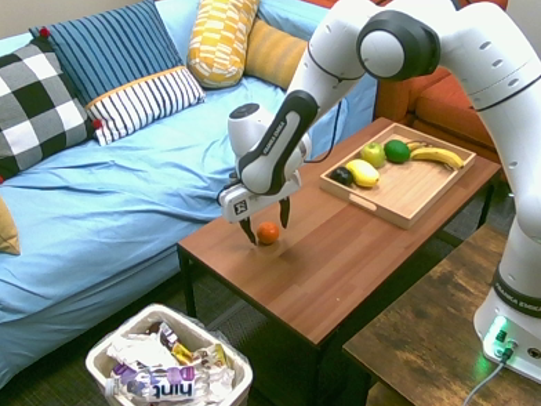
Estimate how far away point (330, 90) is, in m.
0.94
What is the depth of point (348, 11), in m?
0.87
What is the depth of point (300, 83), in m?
0.95
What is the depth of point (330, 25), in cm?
89.4
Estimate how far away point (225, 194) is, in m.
1.20
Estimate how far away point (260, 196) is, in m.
1.24
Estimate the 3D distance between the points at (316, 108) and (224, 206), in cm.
37.4
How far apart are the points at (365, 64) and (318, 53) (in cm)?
8.1
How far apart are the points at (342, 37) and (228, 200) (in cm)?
47.3
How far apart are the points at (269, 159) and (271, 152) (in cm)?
1.5
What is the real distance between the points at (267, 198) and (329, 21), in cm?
48.1
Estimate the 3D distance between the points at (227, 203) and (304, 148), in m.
0.22
